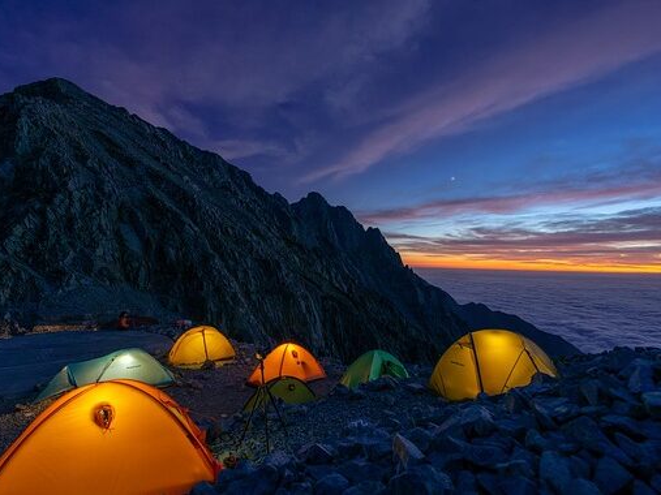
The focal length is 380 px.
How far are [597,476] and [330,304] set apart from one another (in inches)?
2279

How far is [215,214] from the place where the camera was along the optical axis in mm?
49582

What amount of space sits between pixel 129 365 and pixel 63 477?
8.04 m

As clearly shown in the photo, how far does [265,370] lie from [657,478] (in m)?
13.8

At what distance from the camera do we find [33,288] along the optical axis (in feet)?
85.1

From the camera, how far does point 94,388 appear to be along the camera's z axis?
6481 mm

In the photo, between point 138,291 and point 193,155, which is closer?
point 138,291

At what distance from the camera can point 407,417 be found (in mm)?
7713

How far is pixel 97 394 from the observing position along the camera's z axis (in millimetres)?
6435

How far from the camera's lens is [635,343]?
62.0m

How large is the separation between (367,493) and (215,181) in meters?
67.2

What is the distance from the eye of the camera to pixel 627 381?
5225mm

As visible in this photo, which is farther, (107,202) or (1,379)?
(107,202)

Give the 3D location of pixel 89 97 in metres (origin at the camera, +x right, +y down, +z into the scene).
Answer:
(-39.51, -24.61, 61.61)

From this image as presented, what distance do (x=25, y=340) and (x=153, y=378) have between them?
8.88 metres

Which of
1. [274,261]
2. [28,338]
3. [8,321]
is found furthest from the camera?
[274,261]

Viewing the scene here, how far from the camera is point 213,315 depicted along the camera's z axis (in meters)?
37.8

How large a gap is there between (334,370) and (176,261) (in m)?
26.4

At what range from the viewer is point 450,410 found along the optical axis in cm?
698

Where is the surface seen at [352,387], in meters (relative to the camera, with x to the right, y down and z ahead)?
(0.73, 4.70, 12.69)

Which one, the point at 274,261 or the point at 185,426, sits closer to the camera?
the point at 185,426

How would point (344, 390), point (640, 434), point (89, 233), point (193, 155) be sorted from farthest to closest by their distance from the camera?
1. point (193, 155)
2. point (89, 233)
3. point (344, 390)
4. point (640, 434)

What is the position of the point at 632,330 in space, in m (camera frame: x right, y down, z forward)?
(62.88, 17.26, 79.40)
